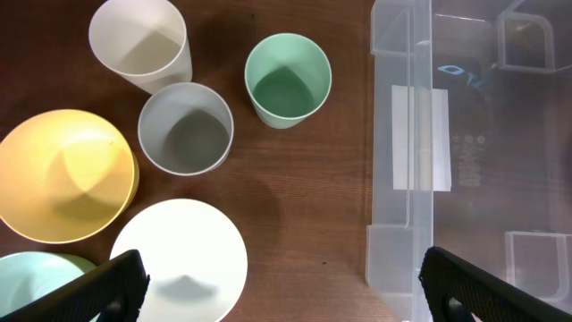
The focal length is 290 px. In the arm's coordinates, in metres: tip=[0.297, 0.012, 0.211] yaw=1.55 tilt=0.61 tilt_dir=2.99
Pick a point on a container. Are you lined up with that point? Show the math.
Container: at (474, 56)
Going straight down, the gripper lands at: (265, 223)
Error right in the image ≈ 0.262 m
Error up in the image ≈ 0.211 m
Image right, in the arm's axes = (cos(yaw), sin(yaw)) = (cos(1.55), sin(1.55)) = (0.021, 1.000)
Image up, in the arm's axes = (-sin(yaw), cos(yaw)) = (-1.000, 0.021)
Move = error right × image right + error up × image up = 0.262 × (0.021, 1.000) + 0.211 × (-1.000, 0.021) = (-0.205, 0.266) m
New position = tip + move = (0.297, 0.012) + (-0.205, 0.266) = (0.092, 0.278) m
Length of the move = √((-0.205)² + 0.266²) = 0.336 m
Lined up (within 0.02 m)? 0.336 ≥ 0.02, so no
